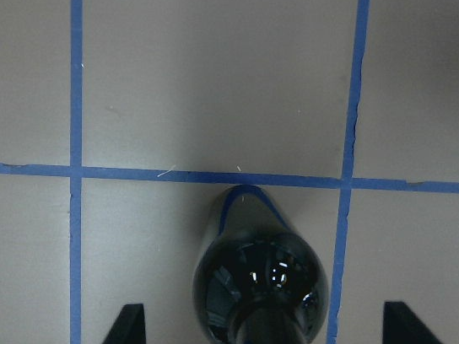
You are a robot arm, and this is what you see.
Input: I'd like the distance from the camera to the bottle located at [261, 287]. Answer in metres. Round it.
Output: 0.18
